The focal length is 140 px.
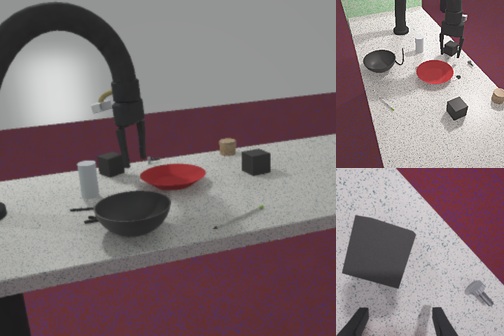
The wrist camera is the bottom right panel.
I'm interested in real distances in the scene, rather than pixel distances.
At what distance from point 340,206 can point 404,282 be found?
0.114 metres

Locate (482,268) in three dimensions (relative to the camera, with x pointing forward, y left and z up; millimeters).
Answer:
(179, -79, -21)

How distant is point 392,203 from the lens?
15.1 centimetres

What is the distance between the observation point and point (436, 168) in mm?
788

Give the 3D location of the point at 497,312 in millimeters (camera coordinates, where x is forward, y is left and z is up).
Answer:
(194, -105, -82)

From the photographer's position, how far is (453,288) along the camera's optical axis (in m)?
0.181

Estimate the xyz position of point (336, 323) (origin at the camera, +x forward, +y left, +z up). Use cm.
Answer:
(17.5, 11.1, -9.4)

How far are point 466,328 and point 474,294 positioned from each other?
0.063 metres

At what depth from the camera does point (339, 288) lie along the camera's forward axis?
0.165 metres

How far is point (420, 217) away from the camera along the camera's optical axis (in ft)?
0.518

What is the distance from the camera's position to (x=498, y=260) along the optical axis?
0.943 metres

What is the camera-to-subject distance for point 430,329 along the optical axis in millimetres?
190

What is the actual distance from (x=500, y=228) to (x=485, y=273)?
33.41 inches

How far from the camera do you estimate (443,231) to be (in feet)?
0.538

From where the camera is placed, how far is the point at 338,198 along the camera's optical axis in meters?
0.145
